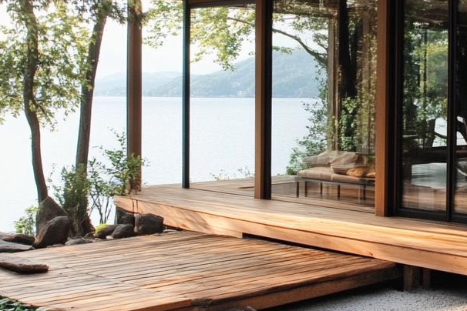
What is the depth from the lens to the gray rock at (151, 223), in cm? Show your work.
Edges: (134, 226), (165, 226)
True span across the view ≈ 31.8 cm
Apparent span = 165 - 134 = 31 px
Focal length ≈ 840 px
Depth = focal length * true span / apparent span = 840 * 31.8 / 31 = 861.7 cm
